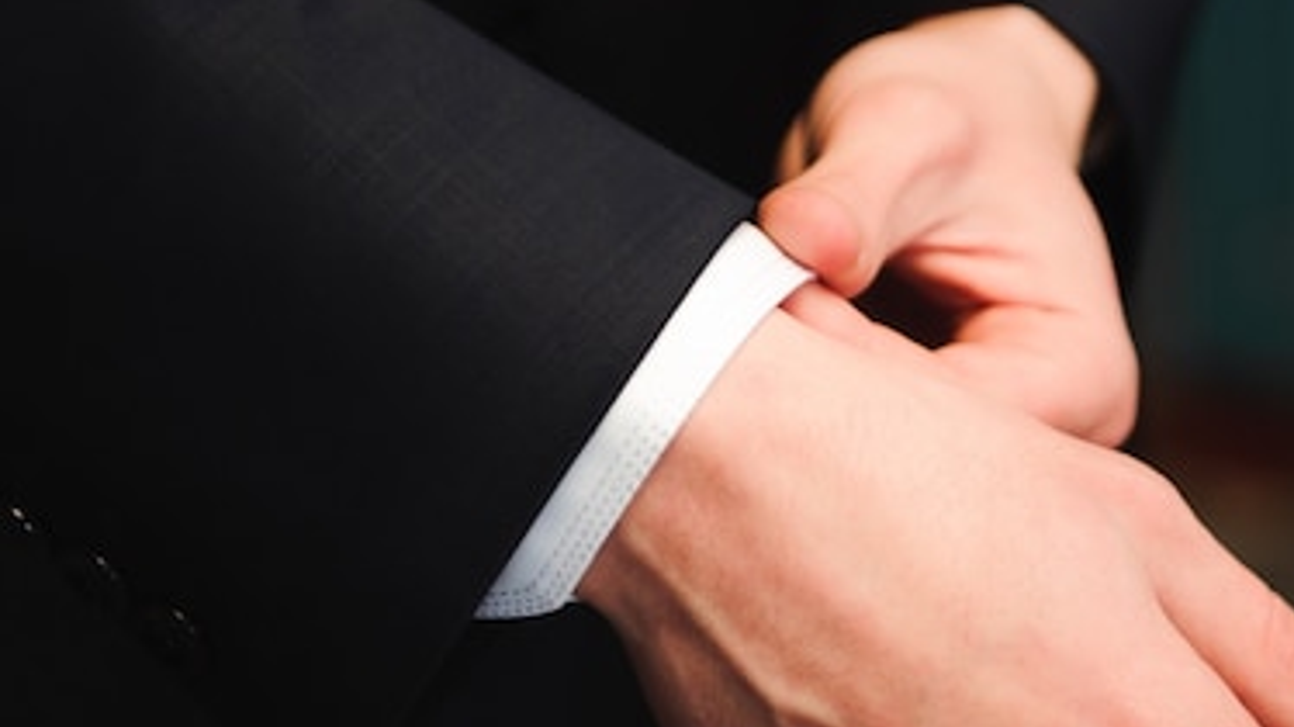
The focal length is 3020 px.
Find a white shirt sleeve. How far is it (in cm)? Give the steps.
Location: (641, 424)
Edge pixels: (503, 617), (769, 244)
Apparent span = sqrt((769 - 503)**2 + (617 - 244)**2) = 458 px
Real span ~ 7.8 cm
Depth = focal length * real span / apparent span = 3020 * 7.8 / 458 = 51.4 cm
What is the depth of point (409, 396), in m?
0.509
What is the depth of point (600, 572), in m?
0.523
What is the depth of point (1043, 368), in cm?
57.7
